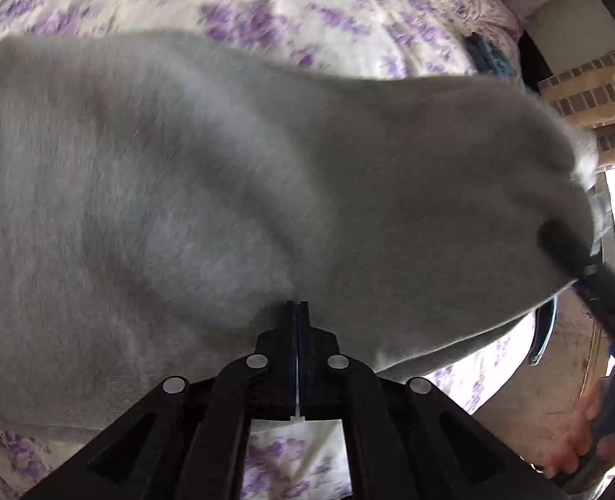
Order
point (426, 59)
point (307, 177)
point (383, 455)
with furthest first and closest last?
point (426, 59) → point (307, 177) → point (383, 455)

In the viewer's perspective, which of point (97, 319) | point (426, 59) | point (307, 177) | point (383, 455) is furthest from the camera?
point (426, 59)

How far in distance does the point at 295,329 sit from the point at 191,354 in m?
0.045

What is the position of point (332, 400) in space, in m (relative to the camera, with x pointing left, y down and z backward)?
(-0.008, 0.042, -0.064)

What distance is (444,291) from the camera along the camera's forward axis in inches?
4.81

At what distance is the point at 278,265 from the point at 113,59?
0.131 metres

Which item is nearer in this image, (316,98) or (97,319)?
(97,319)

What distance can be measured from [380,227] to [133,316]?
0.399 feet

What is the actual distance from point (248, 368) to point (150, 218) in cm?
6.6

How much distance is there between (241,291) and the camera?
104mm

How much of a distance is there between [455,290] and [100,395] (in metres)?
0.179

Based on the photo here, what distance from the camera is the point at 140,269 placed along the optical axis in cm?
8.6

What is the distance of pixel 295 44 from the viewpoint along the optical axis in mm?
141

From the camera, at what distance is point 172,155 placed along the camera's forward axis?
0.299 ft

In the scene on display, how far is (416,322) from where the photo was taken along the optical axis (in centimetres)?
12.1

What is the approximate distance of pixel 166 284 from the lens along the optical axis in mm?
90

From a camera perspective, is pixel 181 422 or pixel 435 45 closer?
pixel 181 422

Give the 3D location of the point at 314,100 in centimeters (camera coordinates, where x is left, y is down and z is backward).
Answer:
(-0.5, -8.2, -12.7)

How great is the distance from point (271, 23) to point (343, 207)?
14.8 cm

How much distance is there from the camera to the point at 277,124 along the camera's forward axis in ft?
0.382

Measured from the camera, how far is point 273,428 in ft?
0.361

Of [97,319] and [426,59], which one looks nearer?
[97,319]

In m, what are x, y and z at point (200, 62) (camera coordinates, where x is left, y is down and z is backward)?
(0.051, -0.092, -0.096)
